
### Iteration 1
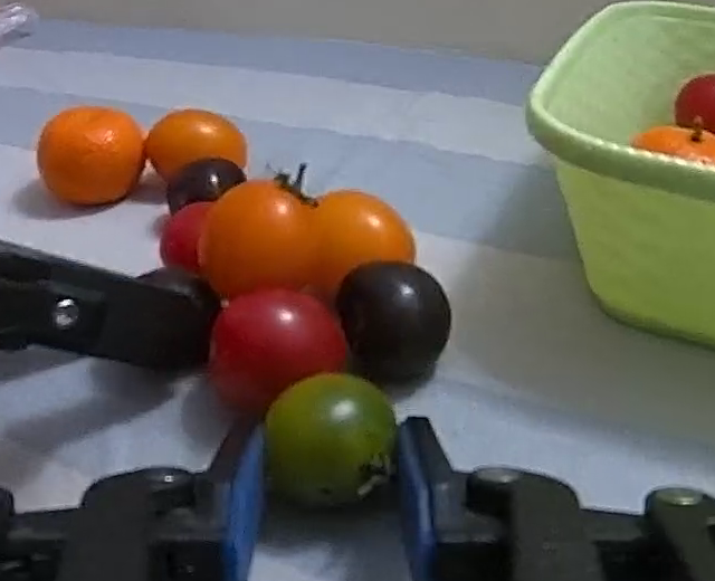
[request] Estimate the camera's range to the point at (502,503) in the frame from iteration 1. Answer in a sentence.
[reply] The point at (502,503) in the frame from iteration 1 is at a depth of 10.3 centimetres.
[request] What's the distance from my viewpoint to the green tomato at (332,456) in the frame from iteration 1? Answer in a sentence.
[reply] The camera sees the green tomato at (332,456) in the frame from iteration 1 at a depth of 14.0 centimetres.

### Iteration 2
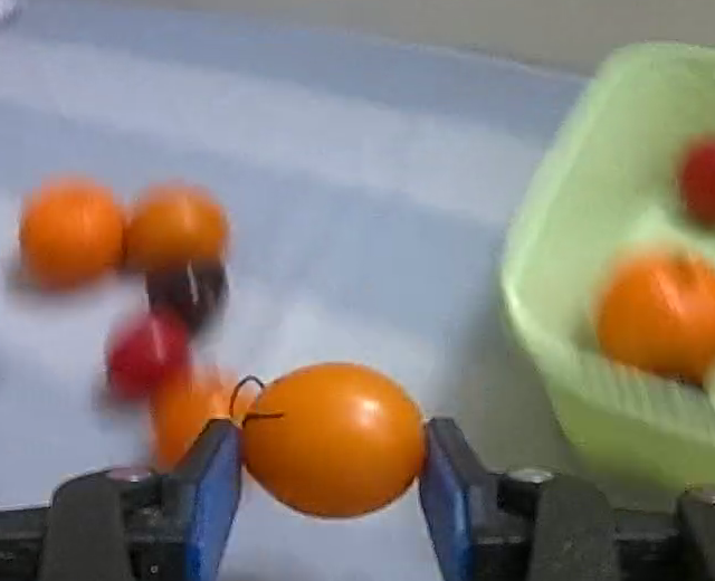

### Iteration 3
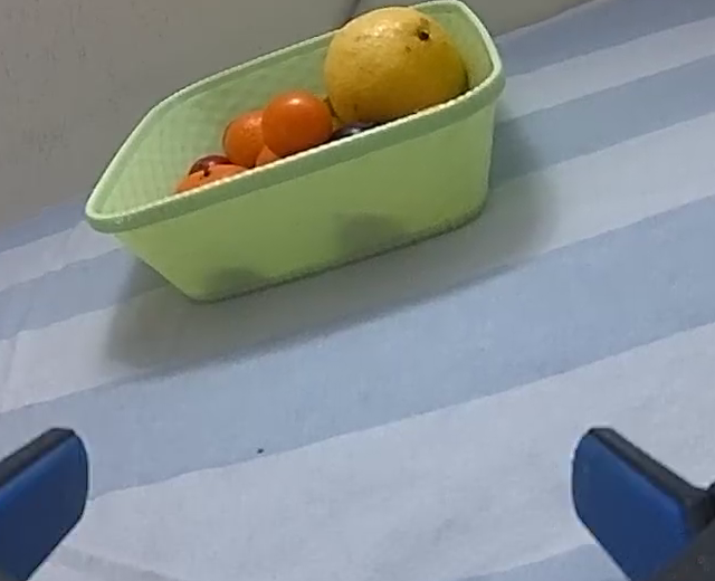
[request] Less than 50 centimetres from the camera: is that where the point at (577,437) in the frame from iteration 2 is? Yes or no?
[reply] Yes
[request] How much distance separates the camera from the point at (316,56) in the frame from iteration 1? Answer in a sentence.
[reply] The point at (316,56) in the frame from iteration 1 lies at roughly 41.4 centimetres from the camera.
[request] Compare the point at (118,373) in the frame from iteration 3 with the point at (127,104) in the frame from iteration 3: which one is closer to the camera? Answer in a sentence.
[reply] In the depth comparison of the point at (118,373) in the frame from iteration 3 and the point at (127,104) in the frame from iteration 3, the closer one is the point at (118,373) in the frame from iteration 3.
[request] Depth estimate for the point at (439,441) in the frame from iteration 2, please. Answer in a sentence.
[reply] The point at (439,441) in the frame from iteration 2 has a depth from the camera of 13.2 centimetres.
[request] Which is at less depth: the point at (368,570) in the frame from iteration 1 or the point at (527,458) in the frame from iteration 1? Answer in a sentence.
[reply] Weighing the point at (368,570) in the frame from iteration 1 against the point at (527,458) in the frame from iteration 1 for camera distance, the nearer is the point at (368,570) in the frame from iteration 1.
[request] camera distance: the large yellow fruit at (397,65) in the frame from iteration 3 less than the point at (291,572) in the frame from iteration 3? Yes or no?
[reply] No
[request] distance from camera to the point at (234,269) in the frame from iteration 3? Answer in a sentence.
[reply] Measured from the camera, the point at (234,269) in the frame from iteration 3 is 32.7 centimetres away.
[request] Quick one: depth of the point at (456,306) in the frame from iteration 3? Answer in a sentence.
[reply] The range from the camera to the point at (456,306) in the frame from iteration 3 is 28.4 centimetres.
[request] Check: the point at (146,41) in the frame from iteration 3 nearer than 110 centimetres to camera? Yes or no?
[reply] Yes
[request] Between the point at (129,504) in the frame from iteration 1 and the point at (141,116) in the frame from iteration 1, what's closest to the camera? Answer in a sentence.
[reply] Between the point at (129,504) in the frame from iteration 1 and the point at (141,116) in the frame from iteration 1, the one more in the foreground is the point at (129,504) in the frame from iteration 1.
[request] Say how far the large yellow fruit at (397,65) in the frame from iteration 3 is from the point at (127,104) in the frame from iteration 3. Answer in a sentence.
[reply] The distance from the large yellow fruit at (397,65) in the frame from iteration 3 to the point at (127,104) in the frame from iteration 3 is 23.7 centimetres.
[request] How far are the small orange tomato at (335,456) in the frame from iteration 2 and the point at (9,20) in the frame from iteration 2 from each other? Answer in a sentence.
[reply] The vector from the small orange tomato at (335,456) in the frame from iteration 2 to the point at (9,20) in the frame from iteration 2 has a length of 39.4 centimetres.
